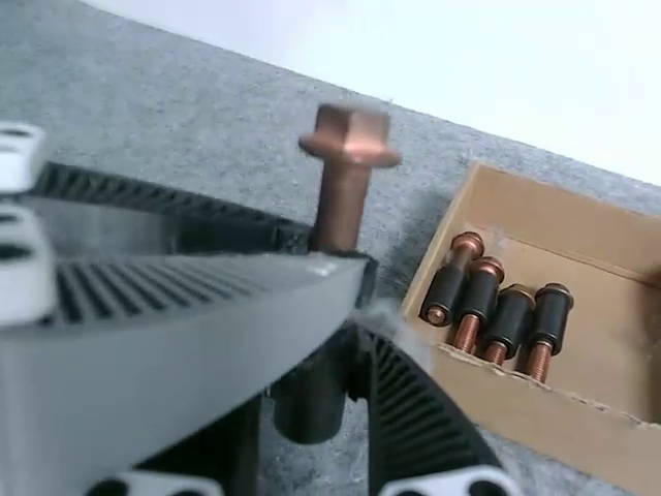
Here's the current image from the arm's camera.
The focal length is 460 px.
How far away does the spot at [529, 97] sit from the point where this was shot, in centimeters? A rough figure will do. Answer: Around 43 cm
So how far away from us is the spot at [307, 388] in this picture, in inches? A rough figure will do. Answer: Around 4 in
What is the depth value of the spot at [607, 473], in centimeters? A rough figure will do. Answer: Around 20 cm
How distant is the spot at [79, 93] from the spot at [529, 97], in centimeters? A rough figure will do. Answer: Around 40 cm
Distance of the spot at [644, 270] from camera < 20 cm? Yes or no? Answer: No
